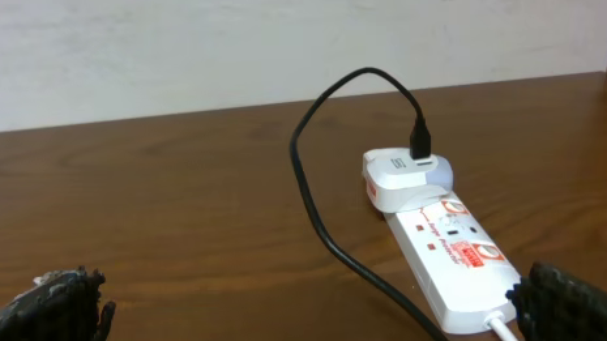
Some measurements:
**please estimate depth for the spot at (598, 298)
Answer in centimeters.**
7.4

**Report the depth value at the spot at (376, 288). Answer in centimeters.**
32.5

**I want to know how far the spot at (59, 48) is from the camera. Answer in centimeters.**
54.7

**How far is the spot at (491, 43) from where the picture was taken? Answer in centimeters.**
63.1

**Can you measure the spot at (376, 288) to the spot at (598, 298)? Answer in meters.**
0.259

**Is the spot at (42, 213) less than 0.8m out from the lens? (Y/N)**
Y

